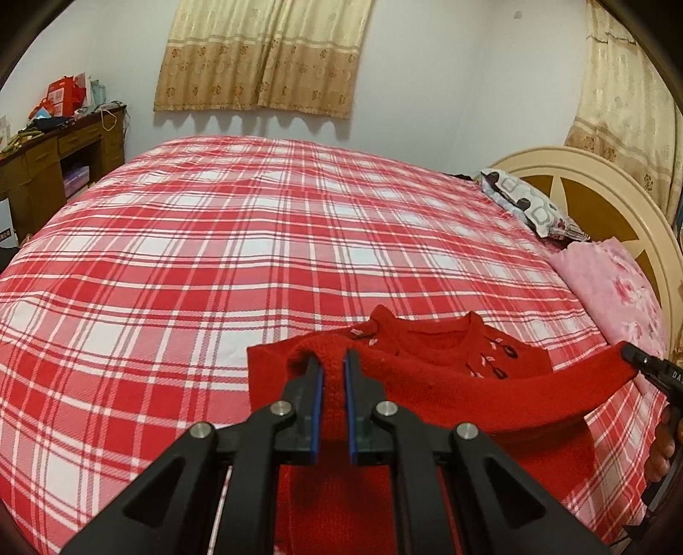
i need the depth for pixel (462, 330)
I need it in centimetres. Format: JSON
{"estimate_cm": 31.5}
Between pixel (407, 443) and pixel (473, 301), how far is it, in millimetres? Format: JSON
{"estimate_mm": 378}
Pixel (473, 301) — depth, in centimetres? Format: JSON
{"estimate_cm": 37.8}
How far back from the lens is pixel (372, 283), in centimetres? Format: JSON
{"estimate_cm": 35.8}
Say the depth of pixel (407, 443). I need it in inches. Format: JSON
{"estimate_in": 2.4}
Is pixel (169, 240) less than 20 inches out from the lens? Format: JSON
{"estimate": true}
